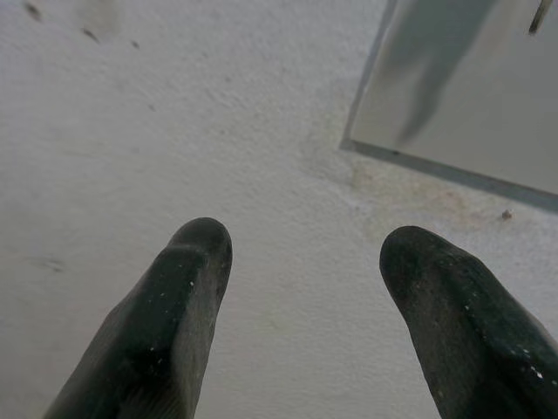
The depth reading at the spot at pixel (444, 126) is seventeen centimetres.
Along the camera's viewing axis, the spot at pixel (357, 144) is nineteen centimetres out.
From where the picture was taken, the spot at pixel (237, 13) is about seventeen centimetres away.
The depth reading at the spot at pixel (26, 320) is thirty-three centimetres.
